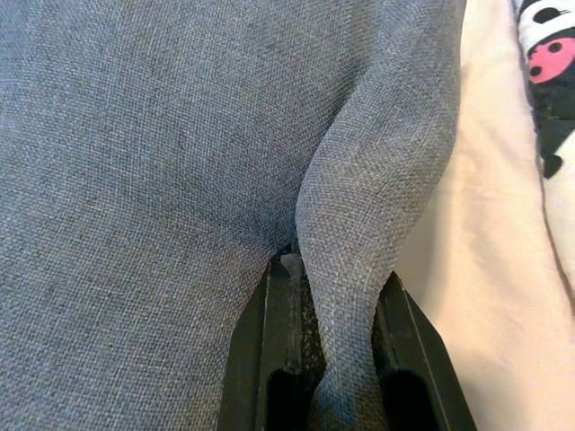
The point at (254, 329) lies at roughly 70mm from the camera.
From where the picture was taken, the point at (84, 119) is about 92mm away.
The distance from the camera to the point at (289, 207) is 102mm.
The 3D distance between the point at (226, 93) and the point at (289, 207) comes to 35mm.
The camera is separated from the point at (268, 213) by 101mm.
